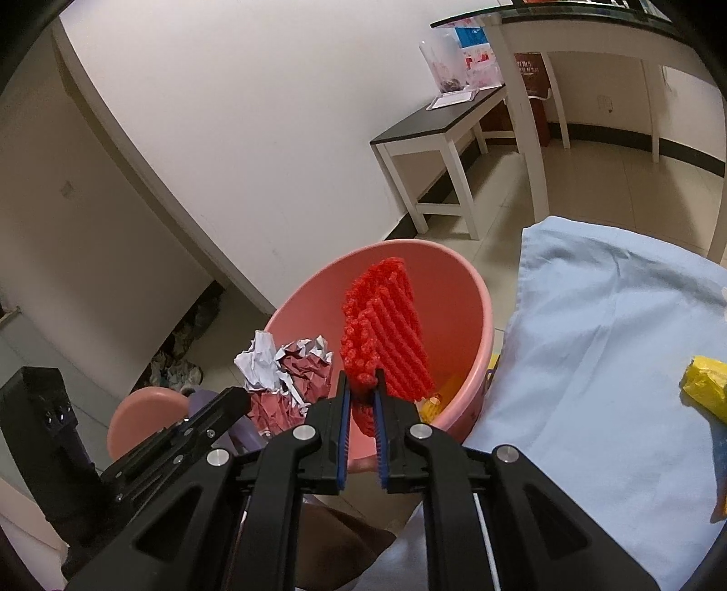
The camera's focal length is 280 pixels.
What's the camera's distance to the pink bucket at [482, 291]? Measure in centimetres. Just the number.
19
Which one is closer to the lens, the pink stool at [136, 420] or the light blue cloth at [600, 346], in this image?
light blue cloth
How far away from the viewer does the spot at [153, 365] sit? Measure in centimetres. Just the number.
150
Estimate depth: the spot at [484, 159]. Measure in centimetres. Just the number.
134
Report the depth value at the spot at [260, 117]. Measure in centimetres. Just the number.
60
Roughly how far is the light blue cloth at [600, 346] from the pink bucket at [482, 291] in the actual scene? Measure in centimetres. Just the number.
10
How far away from the viewer does the spot at [381, 115] sit? Measure in centimetres. Just the number.
89
